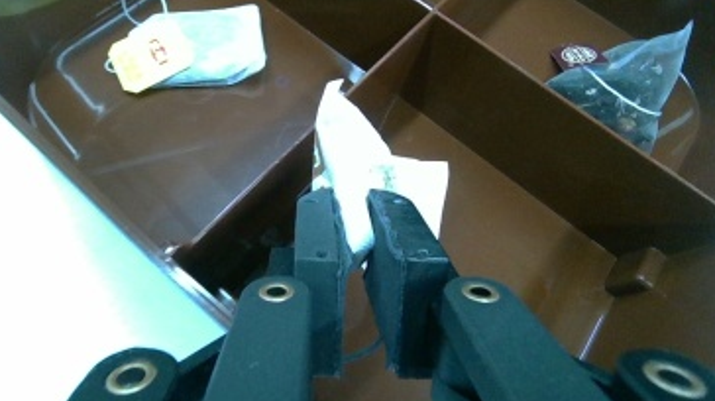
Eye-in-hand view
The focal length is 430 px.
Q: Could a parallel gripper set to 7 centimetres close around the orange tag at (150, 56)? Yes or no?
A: yes
